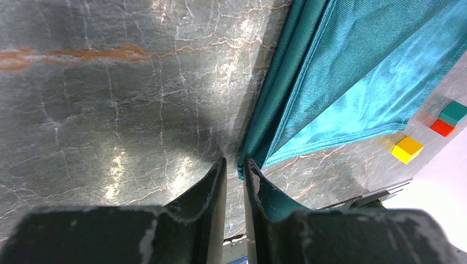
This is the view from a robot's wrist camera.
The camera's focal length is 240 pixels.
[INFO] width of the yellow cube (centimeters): 3.0
